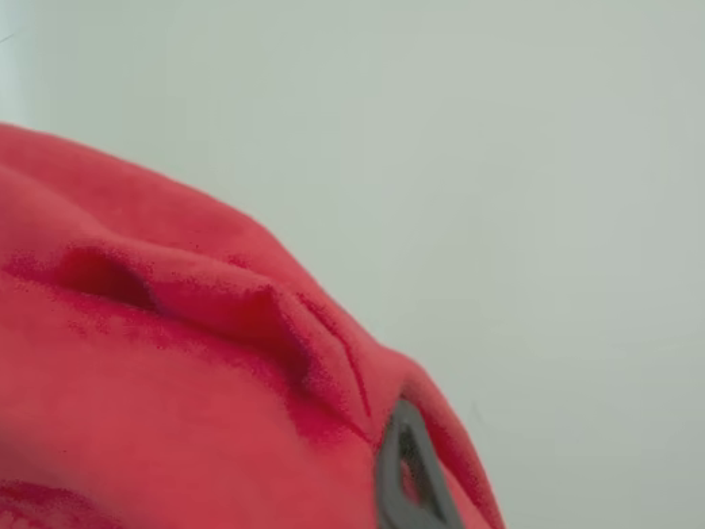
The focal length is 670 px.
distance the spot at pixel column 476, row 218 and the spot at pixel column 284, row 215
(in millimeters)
226 mm.
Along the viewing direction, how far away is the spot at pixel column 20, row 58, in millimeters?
920 mm.
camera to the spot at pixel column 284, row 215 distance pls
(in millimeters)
749 mm.
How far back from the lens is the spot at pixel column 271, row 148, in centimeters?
74.6 cm.
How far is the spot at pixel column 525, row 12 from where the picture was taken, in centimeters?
58.2 cm.
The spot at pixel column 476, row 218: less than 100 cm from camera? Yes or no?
Yes.
